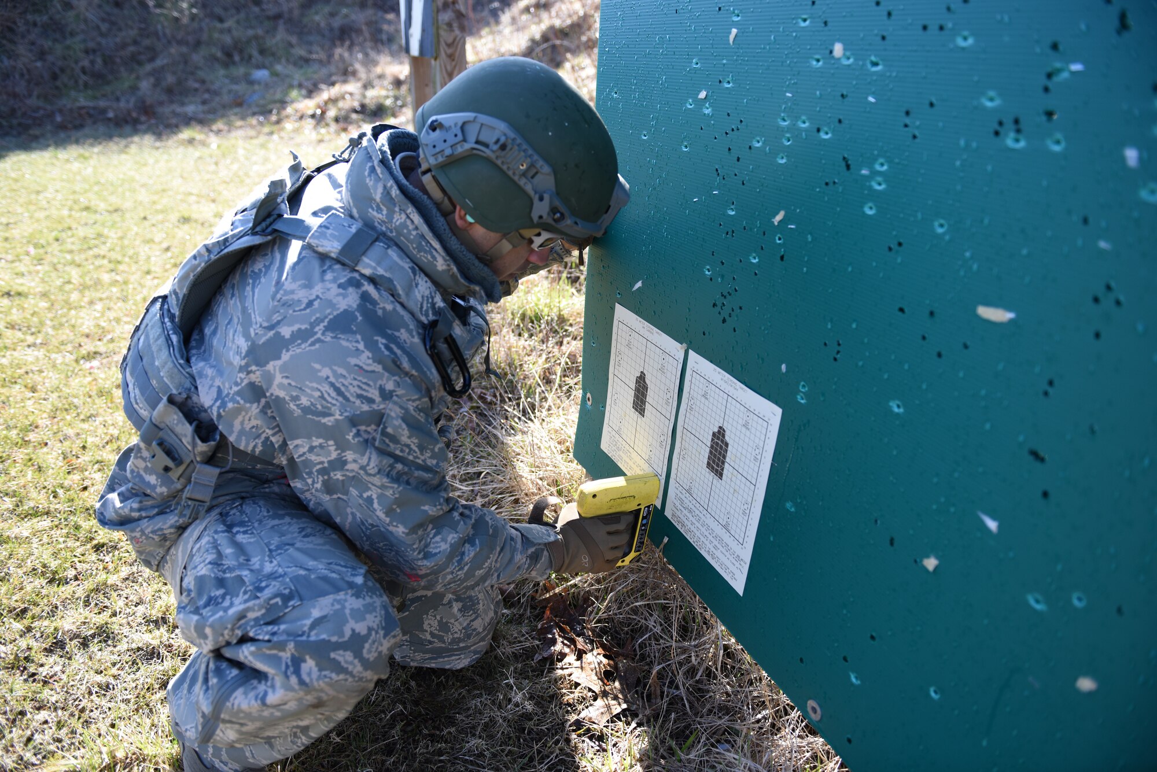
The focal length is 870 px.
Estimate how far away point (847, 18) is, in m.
0.838
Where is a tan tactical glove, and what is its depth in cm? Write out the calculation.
Location: (586, 540)
Edges: (531, 520), (626, 543)
Span in the image = sqrt((626 - 531)**2 + (543 - 520)**2) = 98 px
True span ~ 14.0 cm
Distance = focal length * true span / span in the image = 870 * 14.0 / 98 = 124.3 cm
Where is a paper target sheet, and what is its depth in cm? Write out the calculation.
Location: (721, 467)
Edges: (714, 365), (737, 592)
Span in the image = sqrt((737 - 714)**2 + (592 - 365)**2) = 228 px
True span ~ 29.4 cm
Distance = focal length * true span / span in the image = 870 * 29.4 / 228 = 112.2 cm
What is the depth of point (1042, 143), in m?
0.696
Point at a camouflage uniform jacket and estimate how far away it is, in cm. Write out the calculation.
Location: (352, 386)
Edges: (313, 181), (390, 577)
Span in the image = sqrt((390 - 313)**2 + (577 - 181)**2) = 403 px
True span ~ 48.0 cm
Distance = focal length * true span / span in the image = 870 * 48.0 / 403 = 103.6 cm
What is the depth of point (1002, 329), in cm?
74.2
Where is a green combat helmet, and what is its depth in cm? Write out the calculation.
Location: (520, 156)
Edges: (435, 96), (613, 218)
Span in the image = sqrt((613 - 435)**2 + (218 - 96)**2) = 216 px
True span ~ 25.4 cm
Distance = focal length * true span / span in the image = 870 * 25.4 / 216 = 102.3 cm
